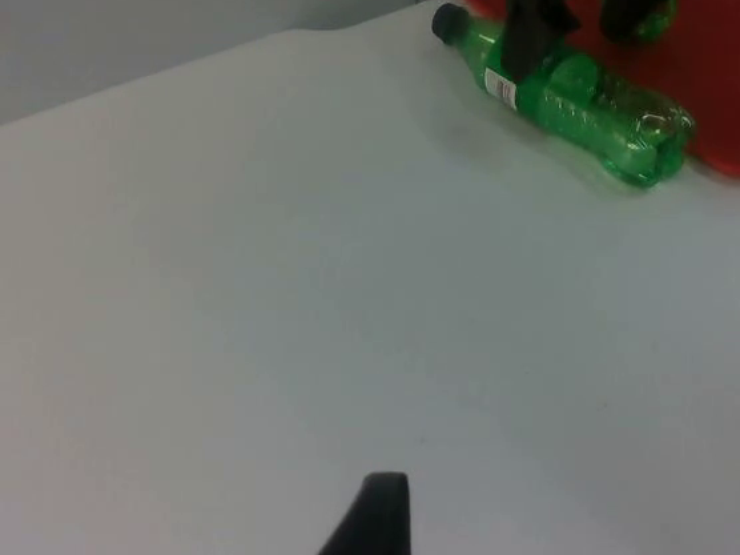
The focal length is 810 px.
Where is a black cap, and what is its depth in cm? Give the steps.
Position in the image: (450, 19)
Edges: (436, 35), (463, 8)
Size in pixels = √((463 − 436)² + (35 − 8)²) = 38 px
True size ≈ 3.0 cm
Depth = focal length × true size / size in pixels = 810 × 3.0 / 38 = 63.9 cm
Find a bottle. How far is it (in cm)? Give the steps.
Position in the image: (578, 101)
Edges: (538, 125), (579, 52)
Size in pixels = √((579 − 538)² + (125 − 52)²) = 84 px
True size ≈ 5.7 cm
Depth = focal length × true size / size in pixels = 810 × 5.7 / 84 = 55.0 cm
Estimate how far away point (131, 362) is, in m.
0.506
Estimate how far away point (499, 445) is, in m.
0.446
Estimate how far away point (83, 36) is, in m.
0.665
